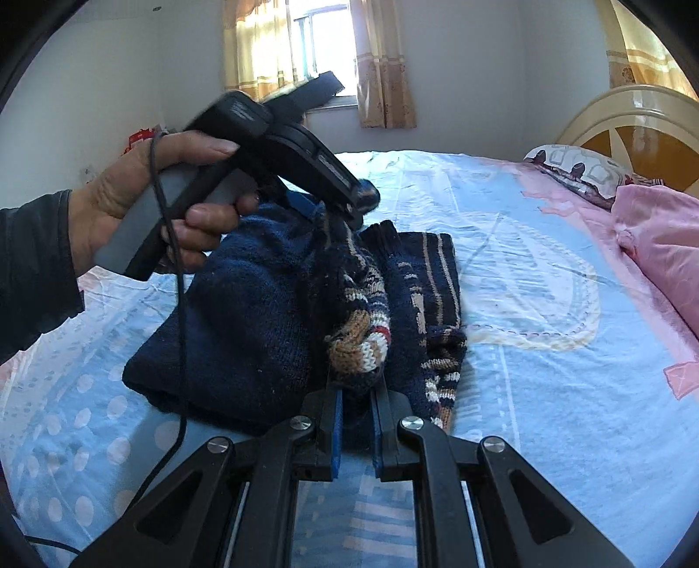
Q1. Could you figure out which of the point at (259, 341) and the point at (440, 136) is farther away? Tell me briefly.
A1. The point at (440, 136).

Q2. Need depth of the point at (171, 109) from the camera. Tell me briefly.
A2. 176.0 centimeters from the camera.

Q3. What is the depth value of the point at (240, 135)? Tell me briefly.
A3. It's about 11.2 centimeters away.

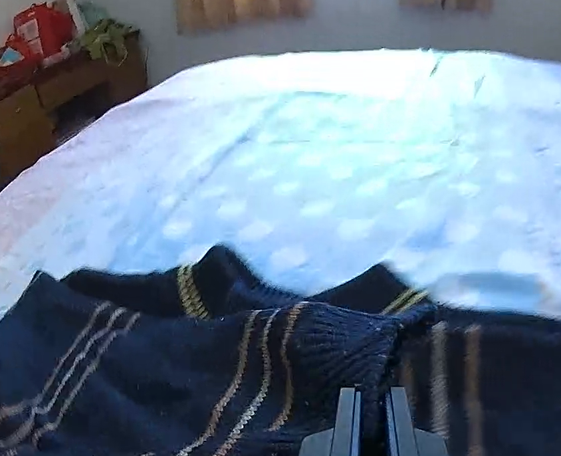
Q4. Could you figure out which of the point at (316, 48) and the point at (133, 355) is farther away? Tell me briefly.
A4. The point at (316, 48).

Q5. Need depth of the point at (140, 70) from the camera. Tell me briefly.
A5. 230.5 centimeters from the camera.

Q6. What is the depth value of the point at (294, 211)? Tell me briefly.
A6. It's about 38.1 centimeters away.

